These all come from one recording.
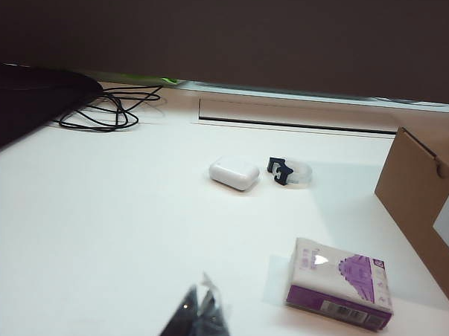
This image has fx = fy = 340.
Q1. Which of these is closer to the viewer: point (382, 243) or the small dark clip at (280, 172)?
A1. point (382, 243)

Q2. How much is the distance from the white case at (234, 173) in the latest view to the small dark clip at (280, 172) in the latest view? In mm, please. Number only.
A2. 59

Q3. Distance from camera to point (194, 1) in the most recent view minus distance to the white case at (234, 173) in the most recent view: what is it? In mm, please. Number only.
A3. 197

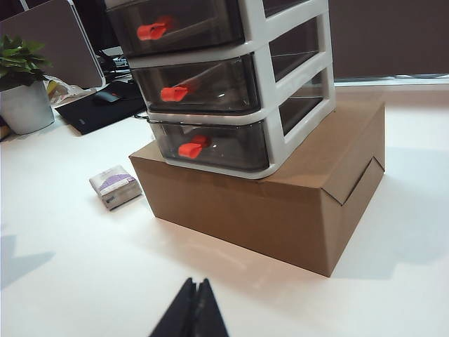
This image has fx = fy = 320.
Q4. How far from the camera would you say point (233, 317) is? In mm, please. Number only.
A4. 266

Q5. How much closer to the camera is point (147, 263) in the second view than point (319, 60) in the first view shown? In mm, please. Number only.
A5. 299

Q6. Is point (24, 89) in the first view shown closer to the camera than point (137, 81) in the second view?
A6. No

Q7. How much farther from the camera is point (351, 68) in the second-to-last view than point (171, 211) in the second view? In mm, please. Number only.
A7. 270

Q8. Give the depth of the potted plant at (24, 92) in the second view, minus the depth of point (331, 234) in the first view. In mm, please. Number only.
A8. 551

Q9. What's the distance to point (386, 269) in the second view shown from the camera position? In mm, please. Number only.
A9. 272

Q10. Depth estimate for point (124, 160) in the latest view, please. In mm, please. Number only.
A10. 605

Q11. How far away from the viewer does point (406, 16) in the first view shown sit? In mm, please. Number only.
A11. 602

